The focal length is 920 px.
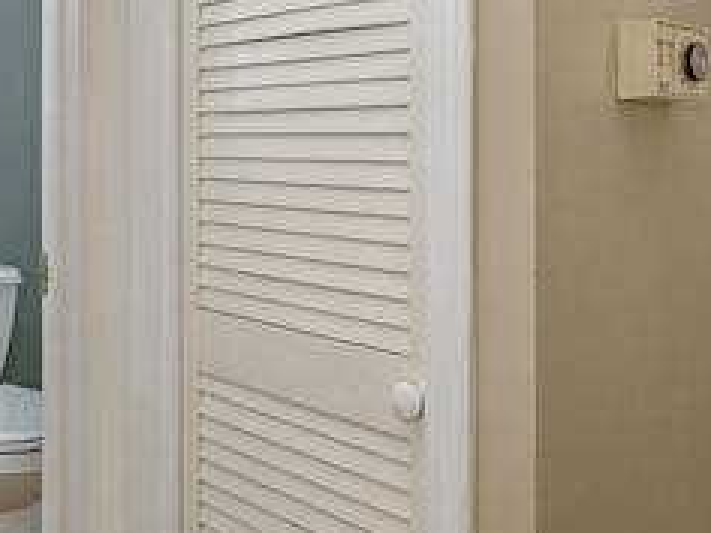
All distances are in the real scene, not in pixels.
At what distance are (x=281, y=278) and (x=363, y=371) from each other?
17 cm

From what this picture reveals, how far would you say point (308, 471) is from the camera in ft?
3.65

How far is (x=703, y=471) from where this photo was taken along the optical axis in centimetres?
112

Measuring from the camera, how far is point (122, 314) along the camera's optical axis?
1279 mm

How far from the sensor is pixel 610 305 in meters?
0.94

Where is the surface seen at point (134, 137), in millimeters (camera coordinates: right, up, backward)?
(-303, 181, -1245)

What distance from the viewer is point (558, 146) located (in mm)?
845

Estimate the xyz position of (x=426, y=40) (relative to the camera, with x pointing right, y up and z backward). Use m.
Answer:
(0.07, 0.22, -0.88)

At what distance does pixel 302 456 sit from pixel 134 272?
14.1 inches

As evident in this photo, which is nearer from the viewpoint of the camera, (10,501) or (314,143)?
(314,143)

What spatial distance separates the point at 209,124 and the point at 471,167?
0.47m

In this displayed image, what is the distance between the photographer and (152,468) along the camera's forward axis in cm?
130

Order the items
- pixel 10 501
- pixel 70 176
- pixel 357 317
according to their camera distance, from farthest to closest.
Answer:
pixel 10 501 → pixel 70 176 → pixel 357 317

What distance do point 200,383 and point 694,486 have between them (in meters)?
0.64

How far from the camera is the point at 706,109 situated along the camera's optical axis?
1.07 m

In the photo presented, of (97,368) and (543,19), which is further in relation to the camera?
(97,368)

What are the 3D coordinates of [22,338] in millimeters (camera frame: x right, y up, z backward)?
(-1049, -217, -2938)

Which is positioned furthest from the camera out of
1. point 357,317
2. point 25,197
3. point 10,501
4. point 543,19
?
point 25,197

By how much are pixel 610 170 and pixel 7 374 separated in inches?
95.8

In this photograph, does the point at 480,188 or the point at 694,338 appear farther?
the point at 694,338

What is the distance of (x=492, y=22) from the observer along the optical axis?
84cm

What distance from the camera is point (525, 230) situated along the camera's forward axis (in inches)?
32.9

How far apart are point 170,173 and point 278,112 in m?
0.23
